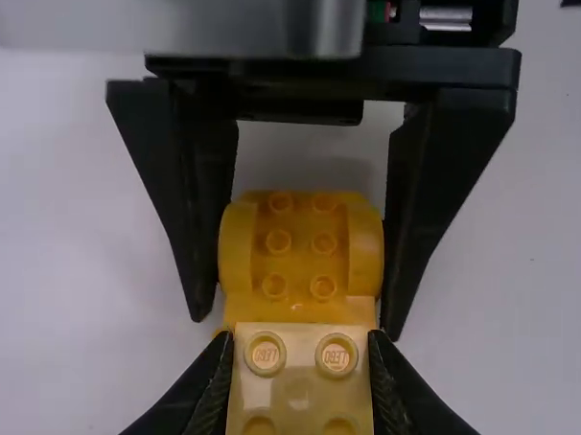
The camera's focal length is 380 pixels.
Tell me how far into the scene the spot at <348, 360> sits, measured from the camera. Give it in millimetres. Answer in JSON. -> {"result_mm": 87}
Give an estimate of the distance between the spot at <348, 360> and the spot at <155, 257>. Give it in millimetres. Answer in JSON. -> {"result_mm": 100}
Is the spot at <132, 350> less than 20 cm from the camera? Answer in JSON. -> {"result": true}
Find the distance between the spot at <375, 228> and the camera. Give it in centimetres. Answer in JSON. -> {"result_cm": 11.3}
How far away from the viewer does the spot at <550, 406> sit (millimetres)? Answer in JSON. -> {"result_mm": 128}
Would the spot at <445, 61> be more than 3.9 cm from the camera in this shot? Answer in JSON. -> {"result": true}
